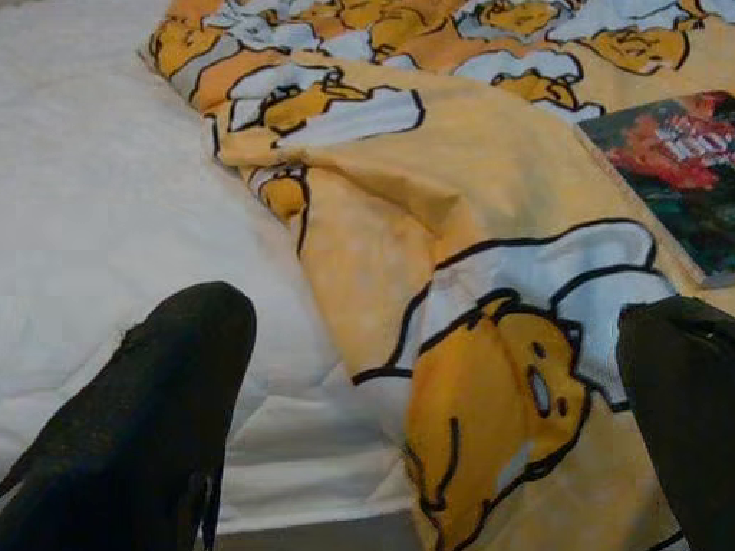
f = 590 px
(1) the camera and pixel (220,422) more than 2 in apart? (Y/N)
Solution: Y
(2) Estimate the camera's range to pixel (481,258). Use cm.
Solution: That's 35.8 cm.
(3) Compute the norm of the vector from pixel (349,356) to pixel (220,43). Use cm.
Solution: It's about 46.6 cm.
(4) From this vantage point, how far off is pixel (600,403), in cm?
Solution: About 34.8 cm from the camera.
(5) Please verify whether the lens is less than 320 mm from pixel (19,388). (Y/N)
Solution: N
